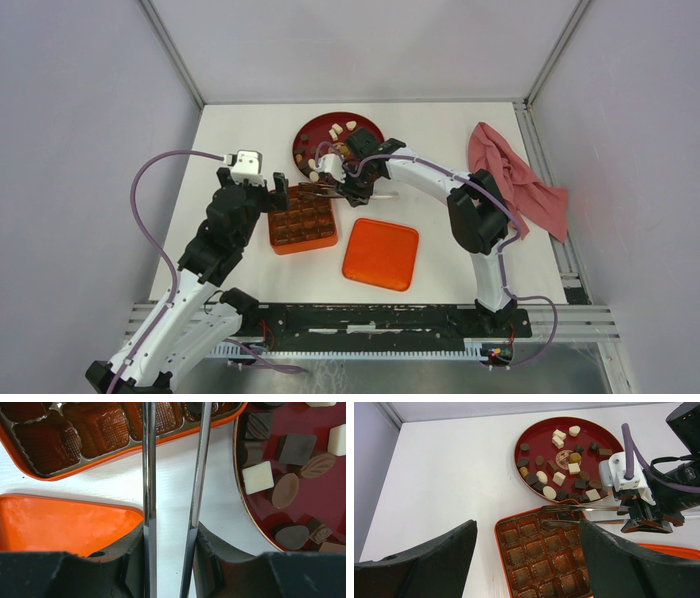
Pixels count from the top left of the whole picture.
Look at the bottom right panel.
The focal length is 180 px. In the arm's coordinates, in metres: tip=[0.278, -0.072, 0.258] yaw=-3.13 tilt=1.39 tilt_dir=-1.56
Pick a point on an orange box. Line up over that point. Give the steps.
Orange box: at (497, 526)
Spot straight below the gripper: (529, 567)
Offset right in the picture: about -0.064 m
Offset up in the picture: about 0.071 m
Picture right, in the arm's axes = (cos(yaw), sin(yaw)) = (cos(-3.13), sin(-3.13)) = (-1.000, -0.012)
Picture up, in the arm's axes = (-sin(yaw), cos(yaw)) = (0.012, -1.000)
Move = offset right * picture right + offset up * picture up = -0.064 * (-1.000, -0.012) + 0.071 * (0.012, -1.000) = (0.065, -0.070) m
New position = tip + move = (0.278, -0.072) + (0.065, -0.070) = (0.343, -0.142) m
Distance to move = sqrt(0.065^2 + (-0.070)^2) = 0.096 m
Lined up before the move (within 0.02 m)? 0.096 >= 0.02, so no
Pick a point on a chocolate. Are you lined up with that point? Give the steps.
Chocolate: at (559, 478)
Spot straight below the gripper: (529, 567)
Offset right in the picture: about 0.075 m
Offset up in the picture: about 0.203 m
Picture right, in the arm's axes = (cos(yaw), sin(yaw)) = (cos(-3.13), sin(-3.13)) = (-1.000, -0.012)
Picture up, in the arm's axes = (-sin(yaw), cos(yaw)) = (0.012, -1.000)
Move = offset right * picture right + offset up * picture up = 0.075 * (-1.000, -0.012) + 0.203 * (0.012, -1.000) = (-0.073, -0.204) m
New position = tip + move = (0.278, -0.072) + (-0.073, -0.204) = (0.205, -0.276) m
Distance to move = sqrt((-0.073)^2 + (-0.204)^2) = 0.217 m
Lined up (within 0.02 m)? 0.217 >= 0.02, so no
